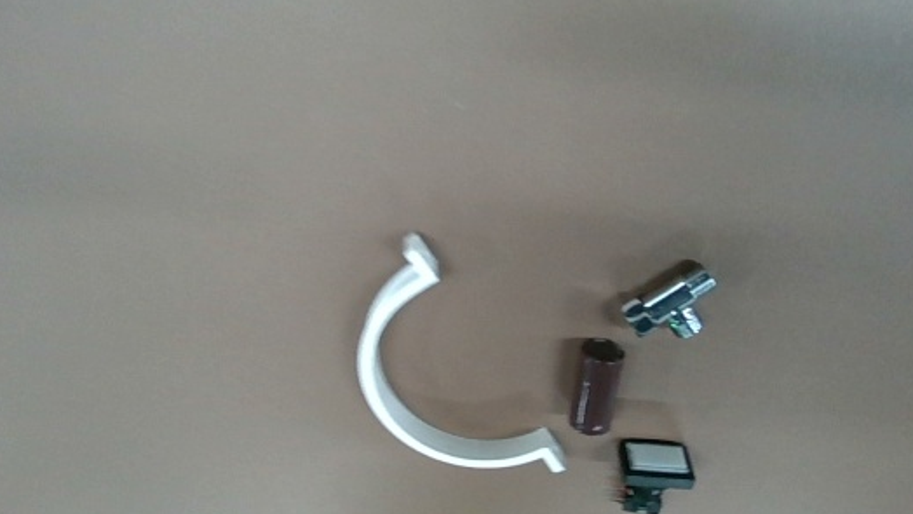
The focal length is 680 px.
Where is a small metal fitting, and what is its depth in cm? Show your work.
Pixel: (666, 300)
Endpoints: (638, 335), (713, 279)
Span in the image = sqrt((713 - 638)^2 + (335 - 279)^2) = 94 px
Real span ≈ 5.8 cm
Distance from the camera = focal length * real span / span in the image = 680 * 5.8 / 94 = 42.0 cm
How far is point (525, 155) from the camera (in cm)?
39.9
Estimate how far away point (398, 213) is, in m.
0.417
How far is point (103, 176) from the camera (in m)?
0.411
